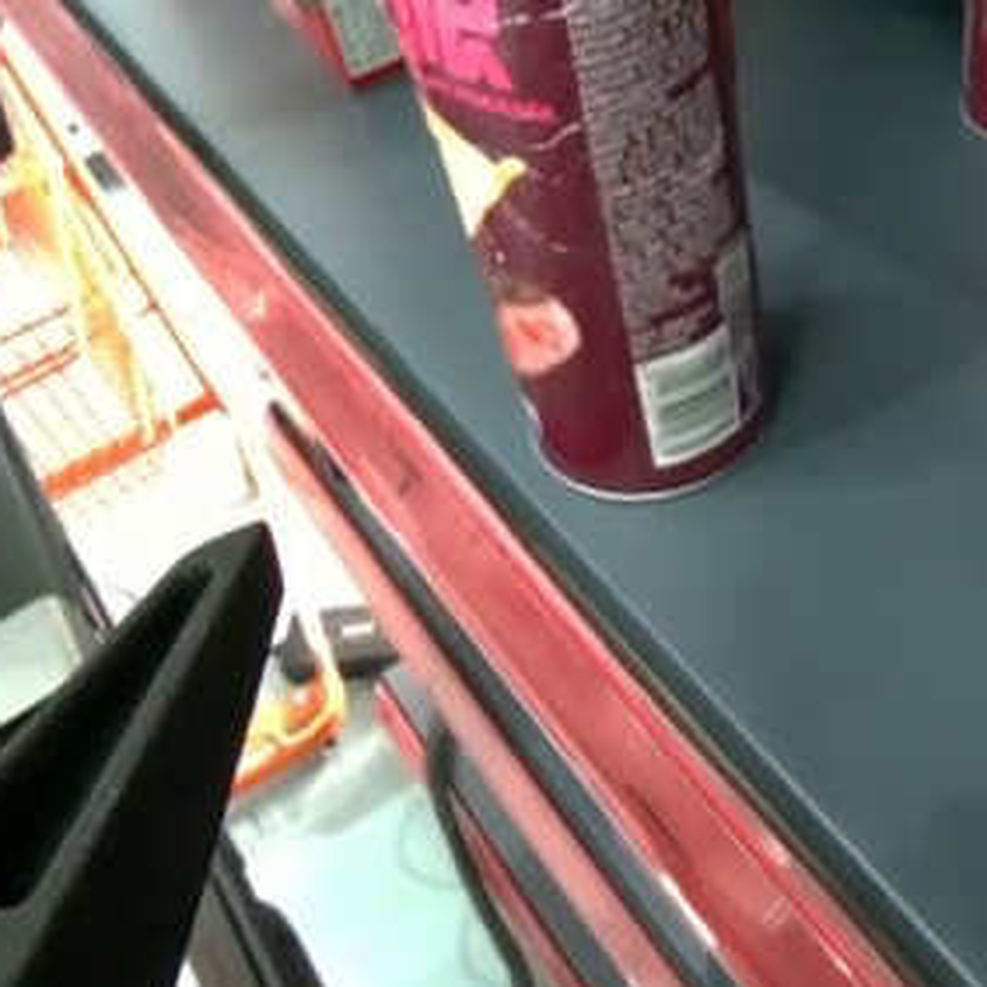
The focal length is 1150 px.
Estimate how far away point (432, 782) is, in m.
1.208
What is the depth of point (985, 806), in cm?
23.3
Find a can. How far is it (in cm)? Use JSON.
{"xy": [568, 61], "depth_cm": 21.8}
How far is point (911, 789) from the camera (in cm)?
23.9
